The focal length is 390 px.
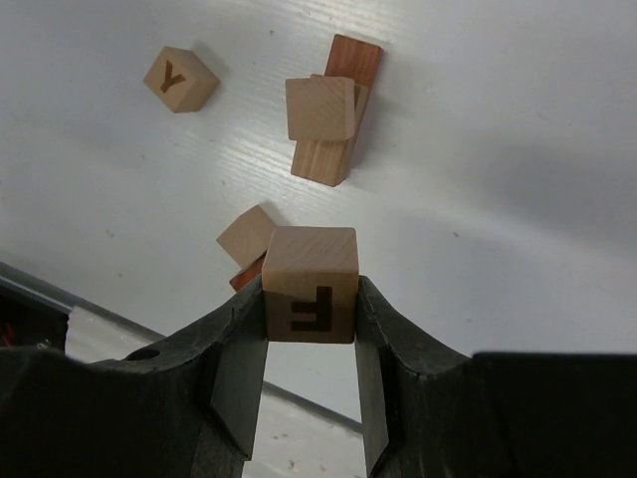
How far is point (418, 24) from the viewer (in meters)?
0.23

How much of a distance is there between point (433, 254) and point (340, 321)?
0.17 meters

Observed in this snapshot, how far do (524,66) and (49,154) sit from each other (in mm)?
372

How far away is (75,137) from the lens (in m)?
0.32

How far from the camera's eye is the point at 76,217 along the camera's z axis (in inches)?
13.76

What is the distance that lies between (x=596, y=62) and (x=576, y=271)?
0.427 feet

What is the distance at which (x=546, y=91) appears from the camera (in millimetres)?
230

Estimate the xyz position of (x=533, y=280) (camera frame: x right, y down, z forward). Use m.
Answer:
(0.144, 0.030, 0.270)

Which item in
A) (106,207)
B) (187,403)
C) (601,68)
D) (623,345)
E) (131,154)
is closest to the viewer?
(187,403)

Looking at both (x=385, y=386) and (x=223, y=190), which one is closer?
(x=385, y=386)

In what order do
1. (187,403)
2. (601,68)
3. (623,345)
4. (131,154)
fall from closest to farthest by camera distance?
(187,403), (601,68), (623,345), (131,154)

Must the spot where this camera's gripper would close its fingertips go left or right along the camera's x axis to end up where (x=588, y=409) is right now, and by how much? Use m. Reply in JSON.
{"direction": "right", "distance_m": 0.026}

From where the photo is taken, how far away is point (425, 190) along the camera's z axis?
0.27 meters

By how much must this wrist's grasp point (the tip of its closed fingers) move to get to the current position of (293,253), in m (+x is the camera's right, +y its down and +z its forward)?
(-0.006, -0.013, -0.019)

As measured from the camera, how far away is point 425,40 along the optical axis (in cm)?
23.7

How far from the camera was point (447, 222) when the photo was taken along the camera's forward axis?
27.1cm

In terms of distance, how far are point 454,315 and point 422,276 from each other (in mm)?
39

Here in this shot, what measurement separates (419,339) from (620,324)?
25.8 cm

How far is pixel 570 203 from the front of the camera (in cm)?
24.8

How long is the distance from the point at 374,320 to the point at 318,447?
32.2 cm

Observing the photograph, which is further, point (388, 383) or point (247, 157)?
point (247, 157)

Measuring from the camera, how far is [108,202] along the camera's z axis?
1.099 ft

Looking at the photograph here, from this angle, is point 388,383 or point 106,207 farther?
point 106,207

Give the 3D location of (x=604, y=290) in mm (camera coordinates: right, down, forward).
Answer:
(187, 36, 261)

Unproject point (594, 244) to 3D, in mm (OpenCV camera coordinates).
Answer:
(175, 5, 253)

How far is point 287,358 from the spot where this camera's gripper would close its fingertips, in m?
0.22

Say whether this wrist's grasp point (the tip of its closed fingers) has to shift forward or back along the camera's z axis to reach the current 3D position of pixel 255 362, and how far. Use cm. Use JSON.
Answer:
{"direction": "back", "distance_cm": 3.4}
